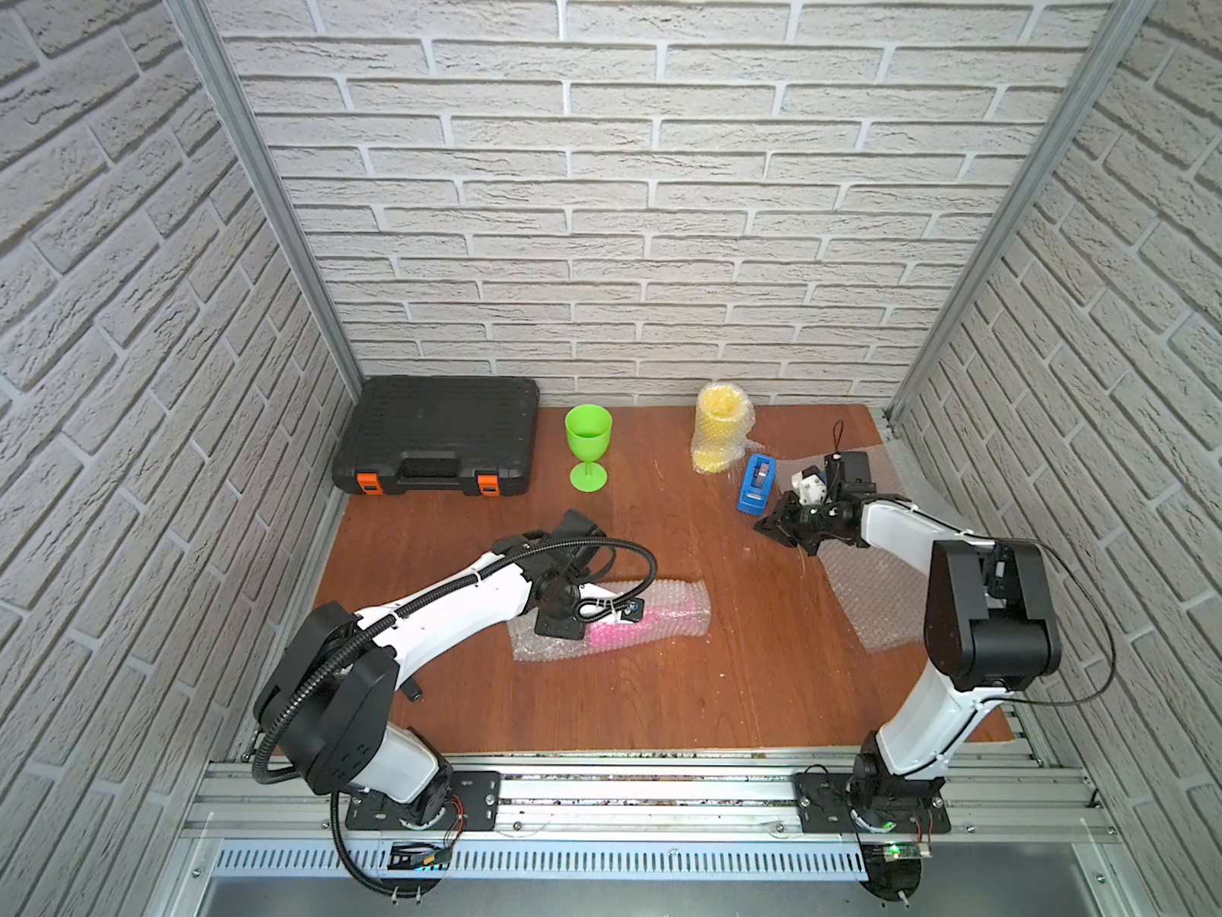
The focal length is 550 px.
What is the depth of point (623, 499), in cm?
108.9
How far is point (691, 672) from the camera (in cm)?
87.2
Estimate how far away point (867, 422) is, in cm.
122.3
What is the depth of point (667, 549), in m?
1.012
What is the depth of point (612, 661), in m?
0.880
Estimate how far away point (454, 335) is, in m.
1.119
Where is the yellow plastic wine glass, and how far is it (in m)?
(721, 407), 1.053 m
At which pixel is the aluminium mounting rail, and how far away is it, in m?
(583, 814), 0.749 m
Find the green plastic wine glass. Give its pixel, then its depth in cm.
(588, 427), 103.3 cm
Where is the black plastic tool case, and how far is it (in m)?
(414, 432), 1.105 m
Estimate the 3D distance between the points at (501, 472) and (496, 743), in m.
0.452
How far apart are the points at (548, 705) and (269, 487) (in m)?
0.572
